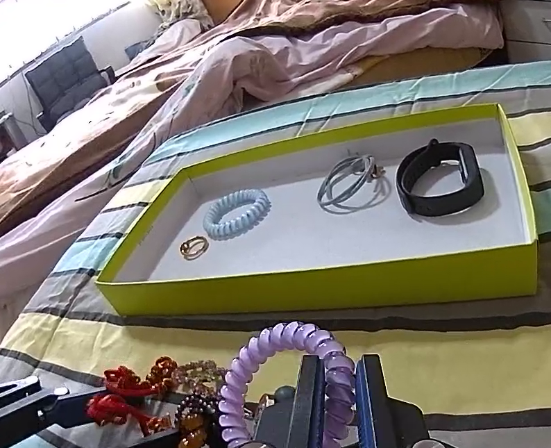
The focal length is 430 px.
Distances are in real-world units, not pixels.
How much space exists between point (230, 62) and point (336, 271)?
0.72 meters

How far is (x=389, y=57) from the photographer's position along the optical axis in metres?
0.96

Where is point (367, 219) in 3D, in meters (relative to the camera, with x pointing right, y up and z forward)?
(0.058, 0.003, 0.268)

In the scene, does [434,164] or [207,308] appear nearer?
[207,308]

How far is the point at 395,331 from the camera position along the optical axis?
196 millimetres

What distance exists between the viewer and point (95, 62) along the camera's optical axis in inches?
103.63

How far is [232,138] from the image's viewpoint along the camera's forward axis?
1.609 feet

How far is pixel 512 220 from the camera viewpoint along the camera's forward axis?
0.21m

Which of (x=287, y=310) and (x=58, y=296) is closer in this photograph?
(x=287, y=310)

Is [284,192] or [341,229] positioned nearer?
[341,229]

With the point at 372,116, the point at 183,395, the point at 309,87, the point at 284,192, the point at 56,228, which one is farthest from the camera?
the point at 309,87

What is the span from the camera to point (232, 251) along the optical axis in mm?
301

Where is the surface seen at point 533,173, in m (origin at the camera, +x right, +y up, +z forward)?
(0.166, 0.036, 0.241)

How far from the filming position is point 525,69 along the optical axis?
13.66 inches

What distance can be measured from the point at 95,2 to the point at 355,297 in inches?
122.06

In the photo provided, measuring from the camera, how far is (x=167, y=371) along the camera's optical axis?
0.23 m

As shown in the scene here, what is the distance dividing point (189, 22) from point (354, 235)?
274.6 cm

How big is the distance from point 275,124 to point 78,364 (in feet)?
1.04

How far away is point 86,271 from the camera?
377mm

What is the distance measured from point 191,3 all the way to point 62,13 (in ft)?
2.99

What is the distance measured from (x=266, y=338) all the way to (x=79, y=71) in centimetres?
283.4

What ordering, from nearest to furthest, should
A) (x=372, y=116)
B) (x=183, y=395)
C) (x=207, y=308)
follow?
(x=183, y=395)
(x=207, y=308)
(x=372, y=116)

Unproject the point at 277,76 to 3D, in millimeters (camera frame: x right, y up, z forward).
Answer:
(-3, 329, 914)
